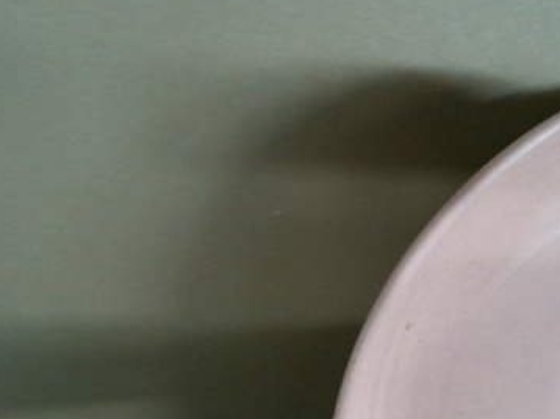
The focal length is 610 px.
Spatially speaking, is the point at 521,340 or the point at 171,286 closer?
the point at 521,340

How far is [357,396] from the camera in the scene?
0.150m

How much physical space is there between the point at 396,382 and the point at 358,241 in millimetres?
64

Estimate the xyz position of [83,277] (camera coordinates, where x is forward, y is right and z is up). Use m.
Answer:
(0.203, -0.062, -0.022)

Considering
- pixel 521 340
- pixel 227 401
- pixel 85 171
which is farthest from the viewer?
pixel 227 401

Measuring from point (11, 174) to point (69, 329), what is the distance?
5.2 centimetres

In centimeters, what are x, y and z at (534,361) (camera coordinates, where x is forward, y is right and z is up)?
(17.7, 7.9, -4.7)

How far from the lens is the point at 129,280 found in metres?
0.205

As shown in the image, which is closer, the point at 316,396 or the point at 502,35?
the point at 502,35

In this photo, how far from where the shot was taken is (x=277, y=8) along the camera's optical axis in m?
0.191

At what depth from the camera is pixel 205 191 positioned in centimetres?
20.2

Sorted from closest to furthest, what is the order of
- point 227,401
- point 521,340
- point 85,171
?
1. point 521,340
2. point 85,171
3. point 227,401

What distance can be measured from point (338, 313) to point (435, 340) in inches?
2.35

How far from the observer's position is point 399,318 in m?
0.155

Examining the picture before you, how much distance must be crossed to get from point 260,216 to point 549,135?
0.100 m

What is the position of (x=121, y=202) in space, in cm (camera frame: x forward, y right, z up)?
(19.9, -4.8, 0.2)

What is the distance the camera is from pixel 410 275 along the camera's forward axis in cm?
14.2

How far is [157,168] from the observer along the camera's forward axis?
198 millimetres

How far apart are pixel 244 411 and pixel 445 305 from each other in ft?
0.323

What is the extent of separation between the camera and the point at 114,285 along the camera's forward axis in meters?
0.205

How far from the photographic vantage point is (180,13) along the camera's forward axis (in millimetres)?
187

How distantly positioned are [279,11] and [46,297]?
0.115 meters
